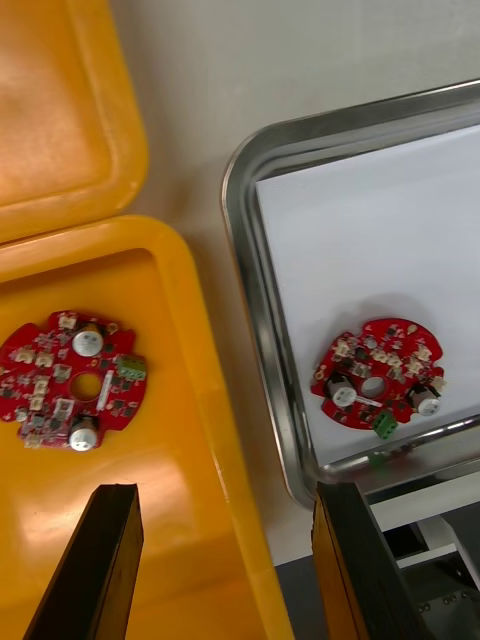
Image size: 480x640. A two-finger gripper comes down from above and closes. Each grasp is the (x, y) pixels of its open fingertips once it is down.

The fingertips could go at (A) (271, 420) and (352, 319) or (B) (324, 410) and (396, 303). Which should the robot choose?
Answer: B

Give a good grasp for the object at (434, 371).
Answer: [[331, 413], [402, 305]]

